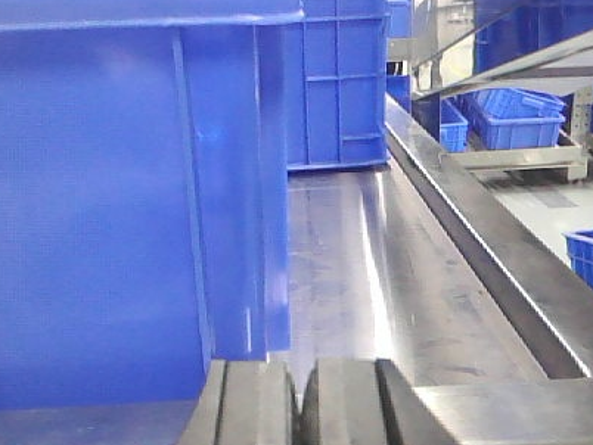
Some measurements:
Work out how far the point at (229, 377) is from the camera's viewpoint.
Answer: 10.5cm
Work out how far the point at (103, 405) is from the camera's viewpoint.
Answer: 27.1cm
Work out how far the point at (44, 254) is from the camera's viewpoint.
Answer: 27.4cm
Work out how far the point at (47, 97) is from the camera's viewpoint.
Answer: 25.6cm
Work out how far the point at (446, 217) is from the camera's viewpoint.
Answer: 48.9cm
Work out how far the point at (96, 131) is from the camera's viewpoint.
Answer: 26.1cm
